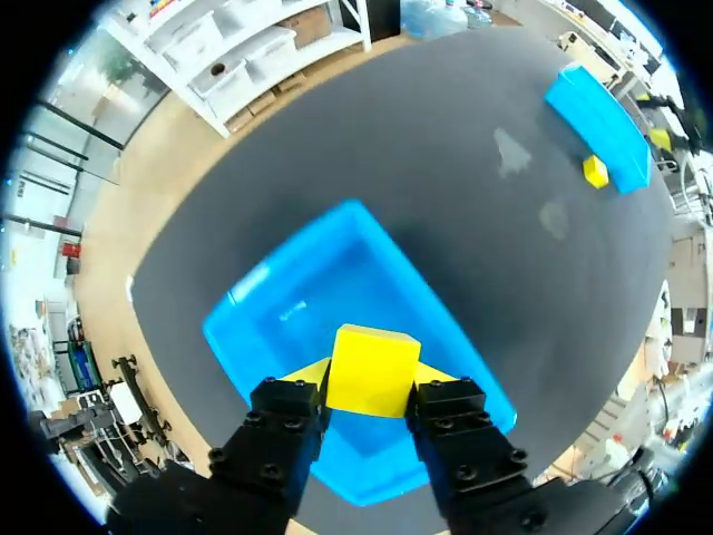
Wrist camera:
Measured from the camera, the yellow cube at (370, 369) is 9.1 centimeters away.
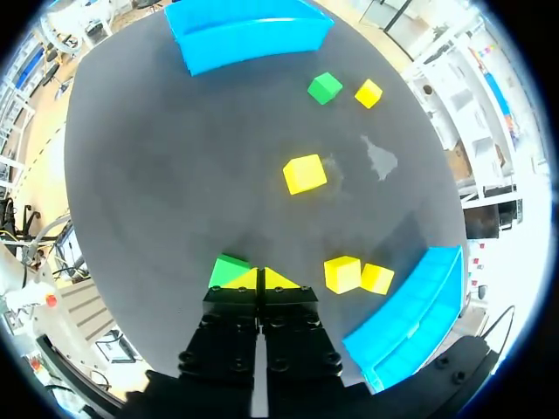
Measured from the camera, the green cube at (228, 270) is 14.7 centimeters away.
